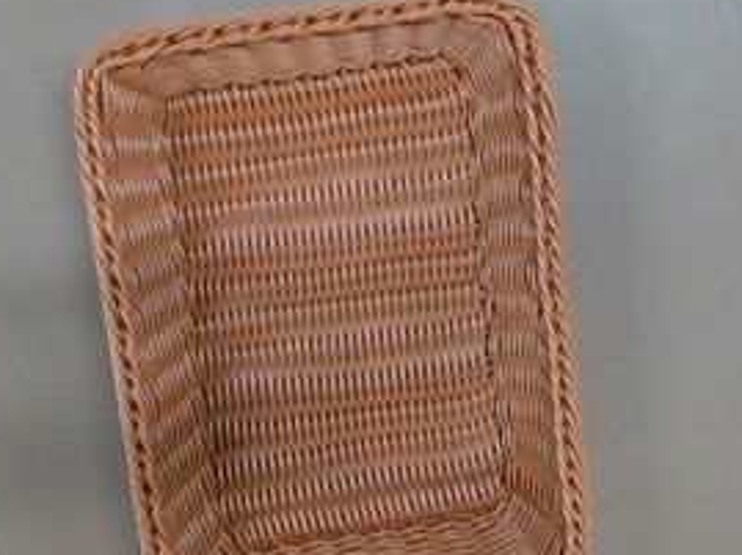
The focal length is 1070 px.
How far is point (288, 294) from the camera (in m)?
0.614
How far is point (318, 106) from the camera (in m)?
0.597
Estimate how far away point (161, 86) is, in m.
0.583
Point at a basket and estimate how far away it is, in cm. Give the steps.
Position in the image: (321, 183)
Endpoints: (110, 351), (567, 291)
Apparent size = √((567 − 110)² + (351 − 291)²) = 461 px
Physical size ≈ 24.1 cm
Depth = focal length × physical size / apparent size = 1070 × 24.1 / 461 = 55.9 cm
